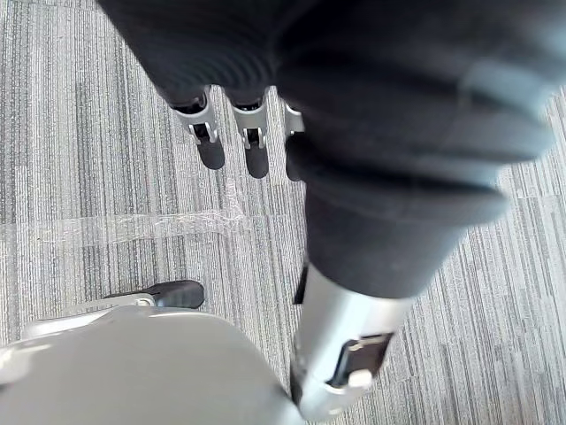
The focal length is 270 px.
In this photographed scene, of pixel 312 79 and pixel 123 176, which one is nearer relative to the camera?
pixel 312 79

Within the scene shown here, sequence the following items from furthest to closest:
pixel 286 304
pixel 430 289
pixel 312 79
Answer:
pixel 430 289 → pixel 286 304 → pixel 312 79

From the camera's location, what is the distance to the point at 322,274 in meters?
0.08

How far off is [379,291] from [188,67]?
72 mm

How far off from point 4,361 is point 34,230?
1.695ft

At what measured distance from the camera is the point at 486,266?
94.4 cm

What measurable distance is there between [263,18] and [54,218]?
0.63m

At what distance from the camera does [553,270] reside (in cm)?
111.9

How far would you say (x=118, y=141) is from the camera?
0.55 meters

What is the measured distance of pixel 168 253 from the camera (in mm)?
560

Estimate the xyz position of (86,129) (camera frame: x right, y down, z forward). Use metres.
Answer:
(-0.406, -0.179, 0.535)

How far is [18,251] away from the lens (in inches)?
18.72

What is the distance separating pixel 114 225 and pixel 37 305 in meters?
0.18

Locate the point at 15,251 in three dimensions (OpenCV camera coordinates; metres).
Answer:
(-0.490, 0.057, 0.475)

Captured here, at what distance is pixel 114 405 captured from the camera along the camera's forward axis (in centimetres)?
8.4

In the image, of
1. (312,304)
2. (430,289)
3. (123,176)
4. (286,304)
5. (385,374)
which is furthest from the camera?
(430,289)

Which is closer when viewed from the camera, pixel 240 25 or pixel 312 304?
pixel 240 25

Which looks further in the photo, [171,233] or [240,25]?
[171,233]

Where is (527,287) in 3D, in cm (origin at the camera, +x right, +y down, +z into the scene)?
(90.5, 25.8, 102.5)

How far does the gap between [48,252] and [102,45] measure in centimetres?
43.5

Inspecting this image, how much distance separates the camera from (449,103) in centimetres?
4.0

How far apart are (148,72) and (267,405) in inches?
4.65

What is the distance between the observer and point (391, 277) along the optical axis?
5.8 centimetres
